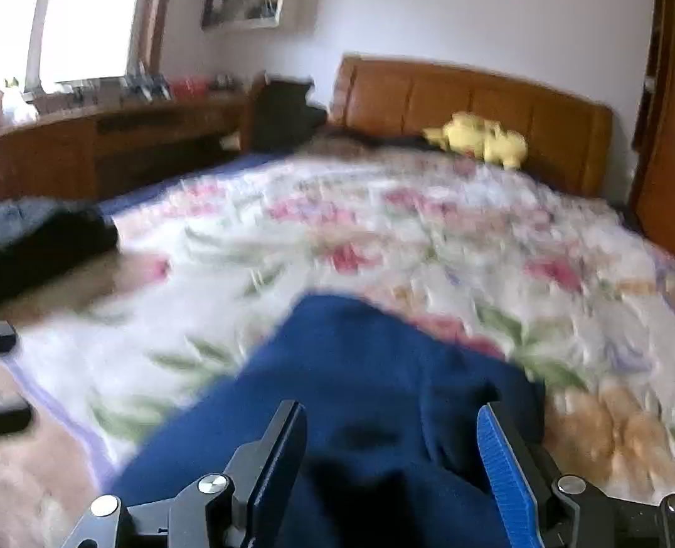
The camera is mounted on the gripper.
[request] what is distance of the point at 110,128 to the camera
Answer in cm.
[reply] Approximately 118.9 cm.
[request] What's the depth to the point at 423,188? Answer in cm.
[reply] It's 119.1 cm away.
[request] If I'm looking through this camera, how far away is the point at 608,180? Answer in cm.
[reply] Looks like 157.3 cm.
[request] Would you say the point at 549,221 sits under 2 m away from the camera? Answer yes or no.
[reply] Yes
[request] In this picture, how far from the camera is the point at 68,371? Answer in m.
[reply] About 0.306 m.
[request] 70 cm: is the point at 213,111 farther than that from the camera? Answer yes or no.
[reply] Yes
